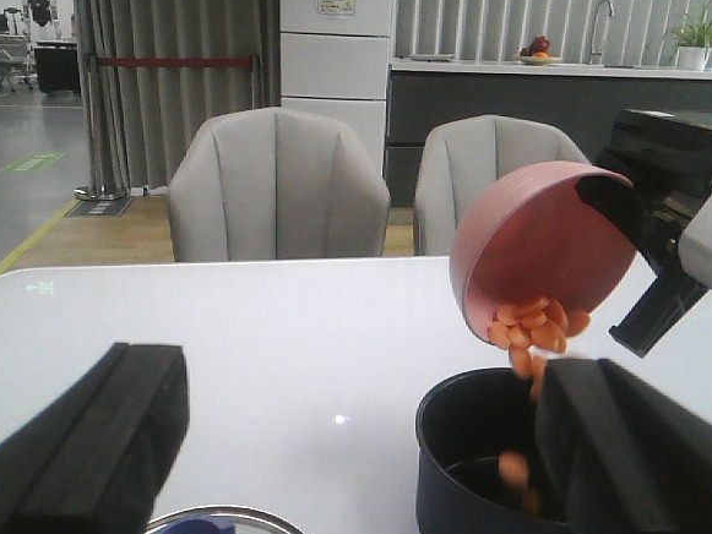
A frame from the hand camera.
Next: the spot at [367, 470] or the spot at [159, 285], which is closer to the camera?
spot at [367, 470]
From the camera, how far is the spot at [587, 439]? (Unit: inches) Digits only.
3.2
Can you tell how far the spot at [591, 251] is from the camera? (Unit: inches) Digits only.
16.0
